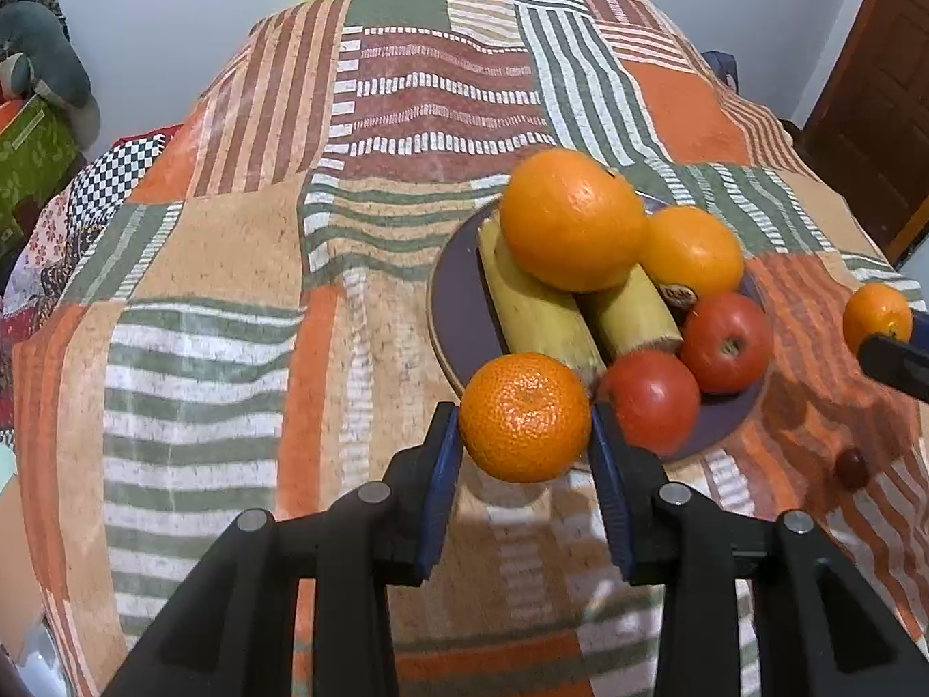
To get the plate at (459, 303) over to the bumpy mandarin, would it have to move closer to the camera or farther from the camera?

closer

Would a 57 millimetres gap between the fingers be too small for the bumpy mandarin?

no

